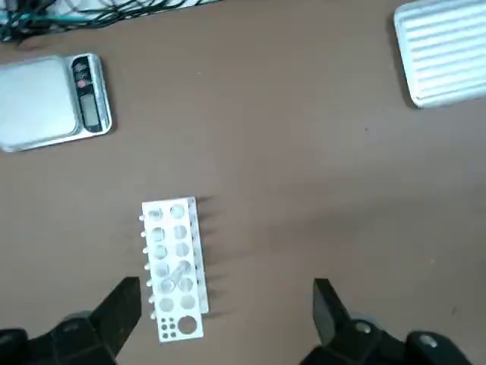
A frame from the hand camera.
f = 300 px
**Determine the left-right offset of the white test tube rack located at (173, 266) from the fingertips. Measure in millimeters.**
109 millimeters to the left.

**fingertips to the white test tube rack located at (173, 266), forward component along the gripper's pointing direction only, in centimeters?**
29.5 centimeters.

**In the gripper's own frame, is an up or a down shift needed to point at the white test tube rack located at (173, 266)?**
Down.

